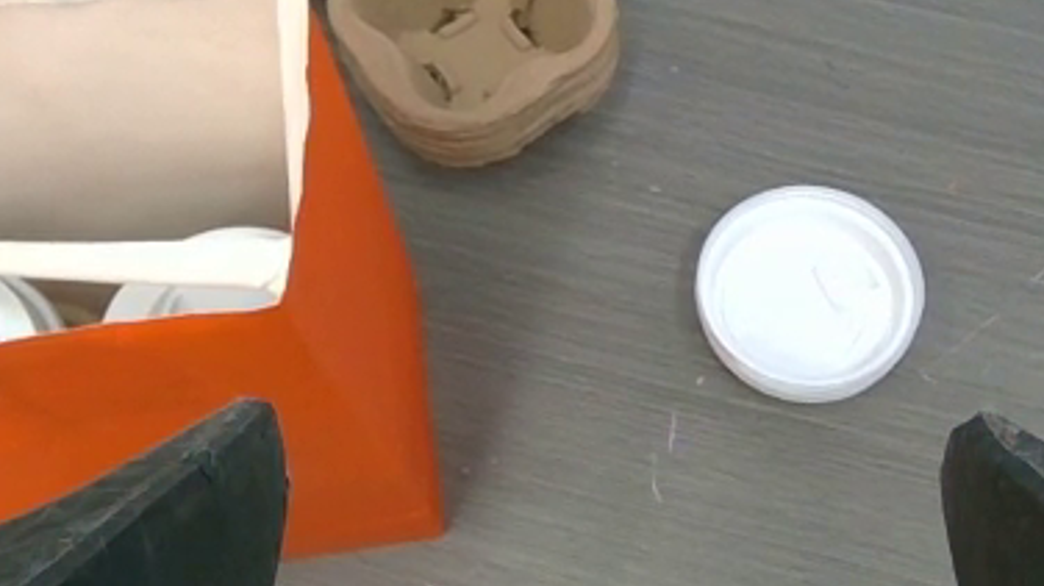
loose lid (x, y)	814,295
